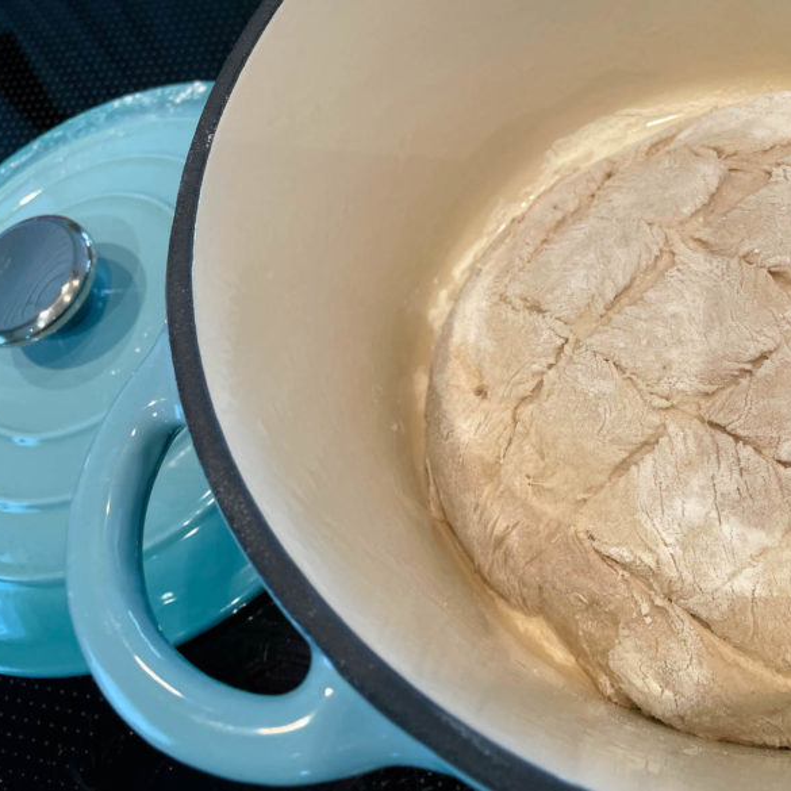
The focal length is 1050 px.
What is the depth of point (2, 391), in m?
0.369
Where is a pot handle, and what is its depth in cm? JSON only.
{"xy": [157, 669], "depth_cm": 23.7}
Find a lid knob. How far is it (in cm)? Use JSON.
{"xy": [29, 281], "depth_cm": 35.8}
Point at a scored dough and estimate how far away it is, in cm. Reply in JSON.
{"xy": [736, 418], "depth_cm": 28.4}
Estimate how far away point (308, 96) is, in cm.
30.0
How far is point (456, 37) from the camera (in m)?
0.338
